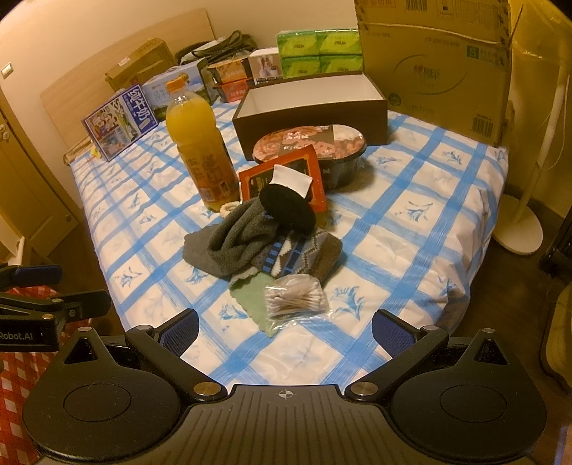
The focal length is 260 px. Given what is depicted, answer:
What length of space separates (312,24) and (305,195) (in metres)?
1.324

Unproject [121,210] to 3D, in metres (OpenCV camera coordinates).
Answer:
(-0.443, -0.099, 0.627)

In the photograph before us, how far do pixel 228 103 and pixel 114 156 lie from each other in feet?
1.715

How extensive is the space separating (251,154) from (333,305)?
1.373ft

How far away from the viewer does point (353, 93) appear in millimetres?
681

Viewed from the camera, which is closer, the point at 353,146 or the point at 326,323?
the point at 326,323

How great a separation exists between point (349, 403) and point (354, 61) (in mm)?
833

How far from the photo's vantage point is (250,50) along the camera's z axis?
1.393 meters

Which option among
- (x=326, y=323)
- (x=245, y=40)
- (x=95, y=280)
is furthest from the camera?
(x=245, y=40)

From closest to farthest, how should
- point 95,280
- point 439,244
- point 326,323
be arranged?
1. point 326,323
2. point 439,244
3. point 95,280

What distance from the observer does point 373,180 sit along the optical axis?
1.631 feet

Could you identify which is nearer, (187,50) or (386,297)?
(386,297)

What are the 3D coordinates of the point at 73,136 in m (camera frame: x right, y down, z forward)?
(-1.384, -0.725, 1.227)

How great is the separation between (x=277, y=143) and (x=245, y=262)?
0.806 feet

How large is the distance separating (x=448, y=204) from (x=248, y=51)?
5.309 ft

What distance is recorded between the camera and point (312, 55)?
659 mm

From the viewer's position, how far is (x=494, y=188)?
1.421ft

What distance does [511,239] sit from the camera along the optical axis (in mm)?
847

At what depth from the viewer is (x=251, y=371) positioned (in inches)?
12.57

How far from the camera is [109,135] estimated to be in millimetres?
849

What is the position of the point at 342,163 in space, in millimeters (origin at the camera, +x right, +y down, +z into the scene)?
(97, -142, 432)

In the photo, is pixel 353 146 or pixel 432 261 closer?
pixel 432 261

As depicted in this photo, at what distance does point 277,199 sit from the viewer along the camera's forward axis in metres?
0.368
